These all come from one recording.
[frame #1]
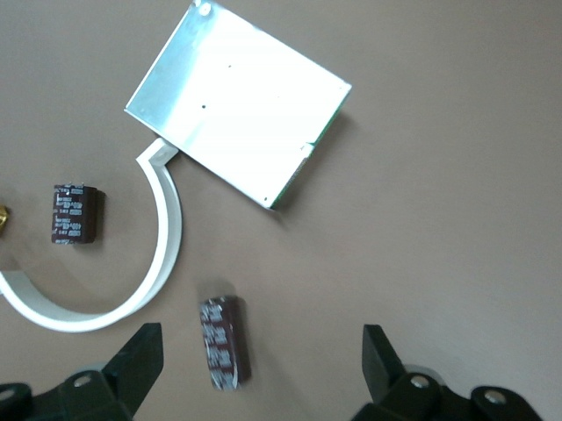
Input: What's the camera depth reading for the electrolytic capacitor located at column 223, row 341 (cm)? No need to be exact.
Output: 24
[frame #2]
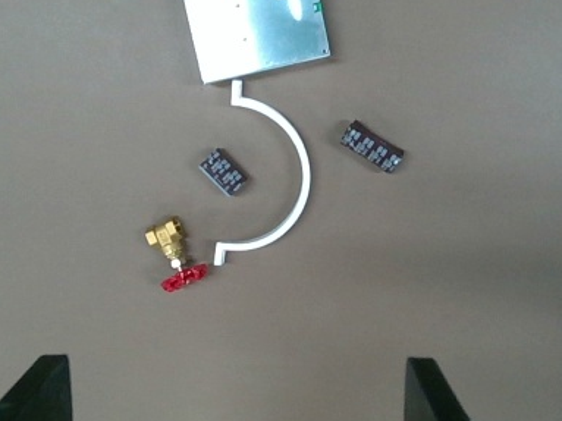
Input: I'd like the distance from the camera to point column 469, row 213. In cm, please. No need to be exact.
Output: 62
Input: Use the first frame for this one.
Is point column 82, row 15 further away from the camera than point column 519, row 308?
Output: yes
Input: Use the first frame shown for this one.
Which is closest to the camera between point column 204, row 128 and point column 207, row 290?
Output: point column 204, row 128
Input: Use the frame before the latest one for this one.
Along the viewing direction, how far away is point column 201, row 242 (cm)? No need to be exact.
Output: 27
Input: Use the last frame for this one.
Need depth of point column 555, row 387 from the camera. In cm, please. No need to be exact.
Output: 66
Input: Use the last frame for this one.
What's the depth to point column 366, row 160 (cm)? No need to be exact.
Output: 61
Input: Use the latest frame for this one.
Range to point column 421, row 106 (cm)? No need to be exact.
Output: 60
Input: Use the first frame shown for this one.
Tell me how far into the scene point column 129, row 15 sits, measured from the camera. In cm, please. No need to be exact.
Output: 29
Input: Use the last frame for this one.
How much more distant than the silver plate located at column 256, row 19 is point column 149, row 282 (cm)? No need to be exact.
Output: 10
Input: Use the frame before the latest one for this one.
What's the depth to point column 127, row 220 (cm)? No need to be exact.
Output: 28
